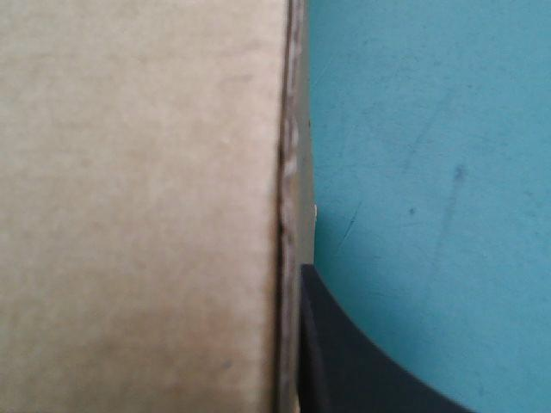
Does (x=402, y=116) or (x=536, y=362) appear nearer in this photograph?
(x=536, y=362)

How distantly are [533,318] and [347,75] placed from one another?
0.18 meters

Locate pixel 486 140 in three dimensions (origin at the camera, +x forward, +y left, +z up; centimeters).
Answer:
(26.4, -13.1, 2.8)

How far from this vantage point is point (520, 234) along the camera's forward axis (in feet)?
0.81

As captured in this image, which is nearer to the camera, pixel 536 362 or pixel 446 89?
pixel 536 362

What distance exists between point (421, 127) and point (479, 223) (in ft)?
0.23

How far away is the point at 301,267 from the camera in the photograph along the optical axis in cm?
11.6

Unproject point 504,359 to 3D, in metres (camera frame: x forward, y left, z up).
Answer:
(0.234, -0.125, -0.094)

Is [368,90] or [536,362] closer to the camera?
[536,362]

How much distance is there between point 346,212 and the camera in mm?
272

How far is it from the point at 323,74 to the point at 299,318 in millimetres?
236

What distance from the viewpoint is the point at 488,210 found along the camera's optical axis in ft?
0.83

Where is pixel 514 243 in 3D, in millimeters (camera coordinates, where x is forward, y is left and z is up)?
(247, -138, -33)

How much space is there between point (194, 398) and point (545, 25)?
0.31 meters

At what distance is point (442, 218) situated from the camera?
258 mm

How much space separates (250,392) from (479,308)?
8.83 inches

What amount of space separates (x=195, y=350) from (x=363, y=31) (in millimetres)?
283

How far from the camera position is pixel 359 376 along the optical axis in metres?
0.07

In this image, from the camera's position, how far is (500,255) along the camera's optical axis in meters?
0.25

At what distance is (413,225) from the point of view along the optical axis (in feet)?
0.86

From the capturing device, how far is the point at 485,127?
0.872 ft
